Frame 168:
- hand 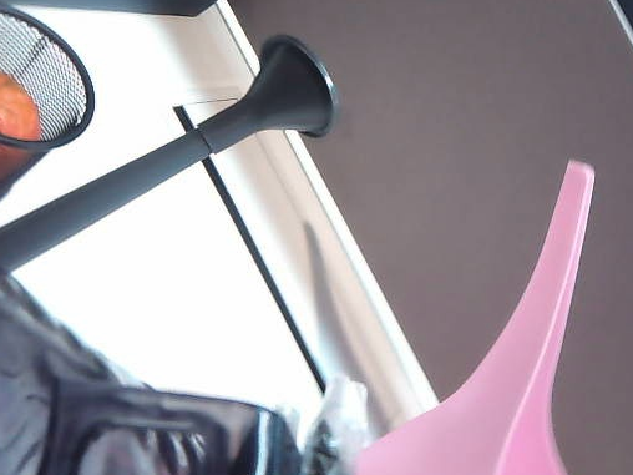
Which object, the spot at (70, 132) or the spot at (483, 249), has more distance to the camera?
The spot at (483, 249).

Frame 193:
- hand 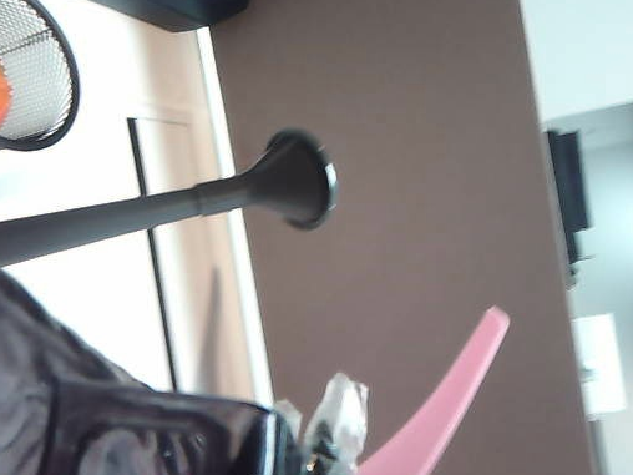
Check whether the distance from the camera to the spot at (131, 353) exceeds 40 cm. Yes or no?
Yes.

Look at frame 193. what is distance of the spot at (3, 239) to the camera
Approximately 25.1 cm.

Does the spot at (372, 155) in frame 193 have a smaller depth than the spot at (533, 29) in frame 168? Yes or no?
No.

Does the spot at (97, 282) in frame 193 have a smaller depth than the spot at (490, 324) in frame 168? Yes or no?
Yes.

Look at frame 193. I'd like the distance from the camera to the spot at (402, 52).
Approximately 53.7 cm.

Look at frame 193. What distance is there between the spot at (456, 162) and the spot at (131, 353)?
Approximately 33.1 cm.

